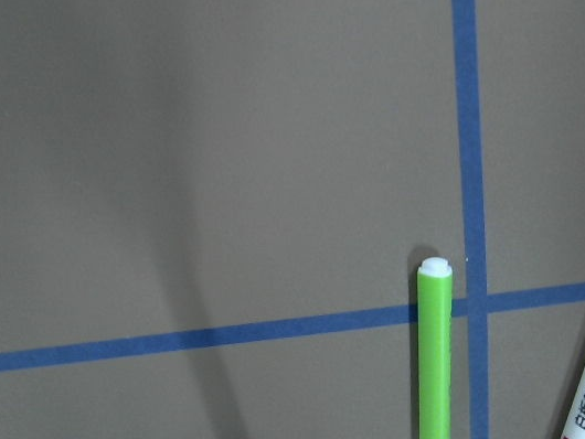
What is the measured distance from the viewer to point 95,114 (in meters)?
0.225

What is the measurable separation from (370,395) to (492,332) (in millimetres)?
70

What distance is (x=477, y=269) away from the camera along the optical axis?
252 millimetres

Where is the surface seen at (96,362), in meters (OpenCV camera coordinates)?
(-0.099, 0.072, 0.253)

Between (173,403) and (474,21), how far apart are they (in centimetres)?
23.0

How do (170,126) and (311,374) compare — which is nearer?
(170,126)

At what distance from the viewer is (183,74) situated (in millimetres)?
223

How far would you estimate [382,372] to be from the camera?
0.862 ft

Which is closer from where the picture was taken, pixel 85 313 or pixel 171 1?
pixel 171 1

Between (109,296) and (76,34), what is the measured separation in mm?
120

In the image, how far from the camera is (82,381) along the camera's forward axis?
0.838 feet

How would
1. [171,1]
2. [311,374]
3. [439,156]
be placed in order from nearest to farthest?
[171,1] < [439,156] < [311,374]

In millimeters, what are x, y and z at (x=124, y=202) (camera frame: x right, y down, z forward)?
(-78, -8, 235)

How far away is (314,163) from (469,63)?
8.0 cm

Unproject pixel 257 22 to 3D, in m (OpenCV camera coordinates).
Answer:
(-0.015, -0.084, 0.220)

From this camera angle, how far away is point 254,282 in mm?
247

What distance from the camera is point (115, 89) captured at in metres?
0.223

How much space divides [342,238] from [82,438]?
17.2cm

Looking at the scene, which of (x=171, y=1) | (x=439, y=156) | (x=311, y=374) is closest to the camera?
(x=171, y=1)

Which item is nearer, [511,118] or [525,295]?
[511,118]

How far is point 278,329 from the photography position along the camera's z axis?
25.4cm

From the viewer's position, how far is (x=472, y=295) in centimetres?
25.5

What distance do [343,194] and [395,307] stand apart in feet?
0.207
